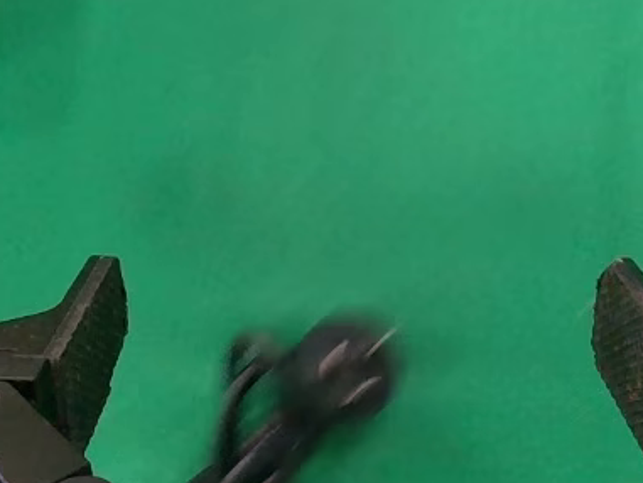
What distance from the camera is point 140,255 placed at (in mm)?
293

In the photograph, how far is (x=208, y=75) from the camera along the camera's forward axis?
0.301 metres

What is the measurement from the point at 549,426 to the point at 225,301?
13.0cm

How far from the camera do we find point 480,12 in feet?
0.959

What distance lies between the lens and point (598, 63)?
0.933ft

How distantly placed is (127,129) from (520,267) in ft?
0.545

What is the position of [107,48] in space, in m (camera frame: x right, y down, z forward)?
(-0.090, -0.081, 0.307)

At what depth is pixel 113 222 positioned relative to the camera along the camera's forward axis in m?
0.296

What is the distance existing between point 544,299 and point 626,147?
0.066m

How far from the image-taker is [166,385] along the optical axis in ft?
0.933

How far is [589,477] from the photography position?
0.265 meters

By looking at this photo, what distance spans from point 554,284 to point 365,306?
7.1 cm

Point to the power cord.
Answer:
(282,439)

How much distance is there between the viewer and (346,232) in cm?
28.6

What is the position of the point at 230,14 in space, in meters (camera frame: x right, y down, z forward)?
(-0.038, -0.094, 0.304)
